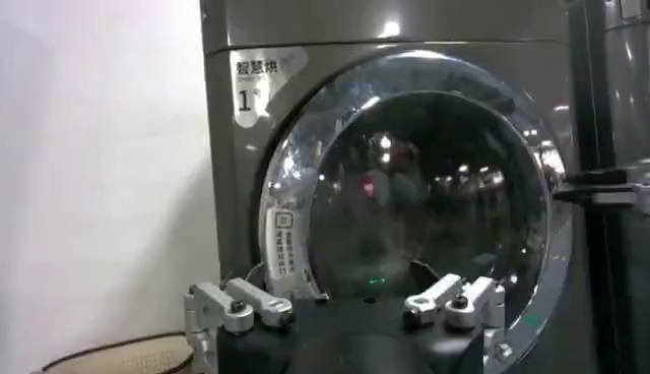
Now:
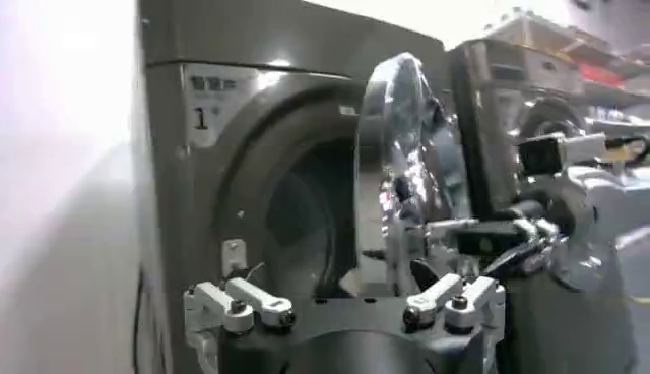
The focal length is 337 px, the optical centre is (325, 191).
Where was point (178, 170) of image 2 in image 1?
[227, 147]
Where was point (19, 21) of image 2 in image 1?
[169, 21]
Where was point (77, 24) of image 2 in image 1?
hidden
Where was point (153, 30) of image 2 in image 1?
[208, 24]
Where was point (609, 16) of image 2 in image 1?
out of view
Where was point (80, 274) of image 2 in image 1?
[210, 223]
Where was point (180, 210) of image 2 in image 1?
[228, 182]
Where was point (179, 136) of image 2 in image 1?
[227, 118]
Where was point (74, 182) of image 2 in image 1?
[205, 149]
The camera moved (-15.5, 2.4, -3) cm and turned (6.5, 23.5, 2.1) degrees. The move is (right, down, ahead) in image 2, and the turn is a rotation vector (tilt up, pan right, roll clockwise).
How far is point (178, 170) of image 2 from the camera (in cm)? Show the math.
Same point in image 1: (227, 147)
Lens distortion: small
With the camera's turn undone = (227, 147) rotated by (-6.5, -23.5, -2.1) degrees = (46, 187)
Shift in x = 46 - 178 = -132 px
Pixels from centre = 46 - 325 = -279 px
Depth = (focal length × move right - pixels from centre × move ahead) / shift = (337 × (-15.5) - (-279) × (-3)) / (-132) = (-5223.5 - 837) / (-132) = -6060.5 / (-132) = 45.9 cm
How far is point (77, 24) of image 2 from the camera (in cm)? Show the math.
Same point in image 1: hidden, so can't triangulate
Depth ≈ 104.0 cm
